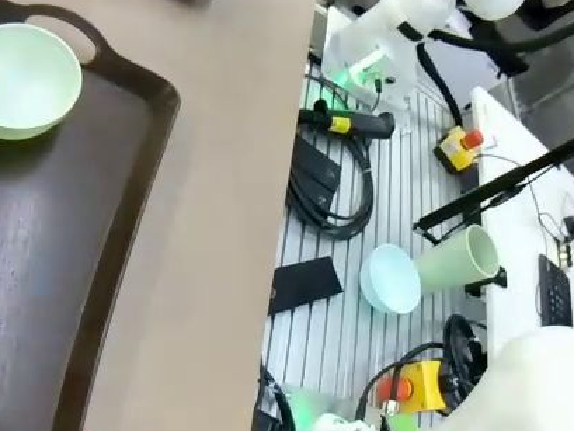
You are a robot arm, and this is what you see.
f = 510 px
<question>Tell me the distance between the camera and the point at (250, 343).</question>
<answer>476 mm.</answer>
<question>In terms of distance from the camera, does the spare green cup at (462, 259) exceed the point at (479, 96)? Write 1 for yes and 0 for no.</question>
<answer>0</answer>
<question>Could you tell me how far apart the pale bowl at (390, 280) and the point at (235, 118) really are?</question>
<answer>363 mm.</answer>
<question>Can you tell how far the pale bowl at (390, 280) is from the camera?</question>
<answer>773 mm.</answer>
<question>From where this photo was taken, how far away is the point at (536, 271)?</question>
<answer>1051 mm.</answer>
